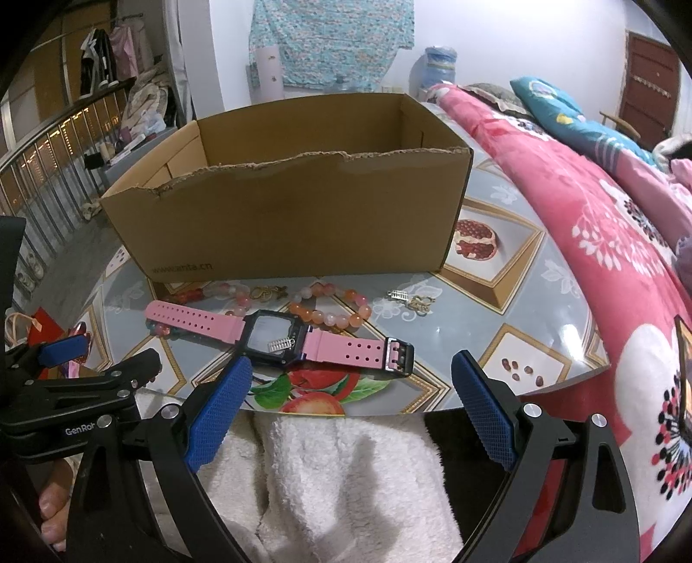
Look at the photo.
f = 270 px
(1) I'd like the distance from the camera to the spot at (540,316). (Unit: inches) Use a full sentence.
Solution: Looking through the camera, the spot at (540,316) is about 7.0 in away.
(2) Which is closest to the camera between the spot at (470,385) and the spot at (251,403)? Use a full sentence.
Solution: Out of the spot at (470,385) and the spot at (251,403), closest to the camera is the spot at (470,385).
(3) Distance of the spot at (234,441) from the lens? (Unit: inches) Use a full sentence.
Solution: From the look of it, the spot at (234,441) is 6.0 in from the camera.
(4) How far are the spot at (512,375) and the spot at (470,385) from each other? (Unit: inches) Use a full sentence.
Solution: The distance separating the spot at (512,375) and the spot at (470,385) is roughly 4.0 in.
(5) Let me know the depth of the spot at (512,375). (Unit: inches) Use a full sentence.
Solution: The range from the camera to the spot at (512,375) is 6.2 in.
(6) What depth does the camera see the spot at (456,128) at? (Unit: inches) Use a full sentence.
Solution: The distance from the camera to the spot at (456,128) is 17.8 in.
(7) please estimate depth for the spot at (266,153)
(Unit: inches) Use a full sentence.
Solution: Along the camera's viewing axis, the spot at (266,153) is 13.1 in out.
